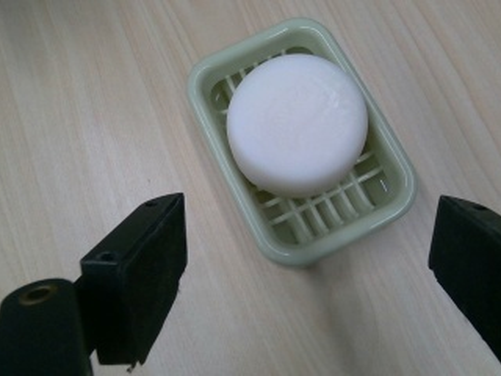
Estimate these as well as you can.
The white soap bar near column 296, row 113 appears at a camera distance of 15 cm.
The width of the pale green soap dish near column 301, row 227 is 8 cm.
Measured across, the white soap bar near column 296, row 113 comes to 6 cm.
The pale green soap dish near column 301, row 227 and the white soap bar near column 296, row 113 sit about 6 cm from each other.
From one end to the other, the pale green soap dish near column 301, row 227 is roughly 12 cm.
